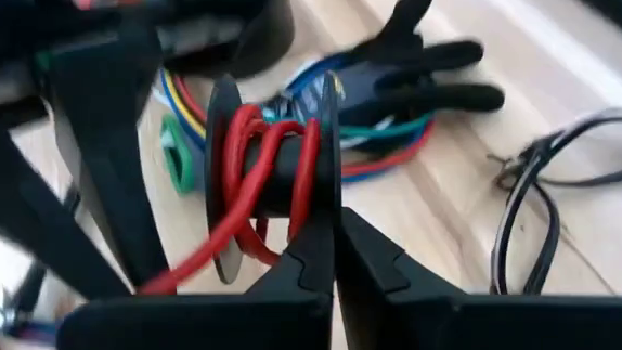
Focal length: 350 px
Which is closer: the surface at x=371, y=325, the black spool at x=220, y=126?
The surface at x=371, y=325.
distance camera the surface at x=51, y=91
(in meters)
0.089 meters.
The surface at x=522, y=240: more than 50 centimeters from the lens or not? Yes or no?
No.
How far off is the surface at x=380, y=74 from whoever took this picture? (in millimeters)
236 millimeters.
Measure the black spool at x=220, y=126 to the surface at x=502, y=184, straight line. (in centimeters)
18.0 centimeters.
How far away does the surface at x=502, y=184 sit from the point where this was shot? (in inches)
8.6 inches.
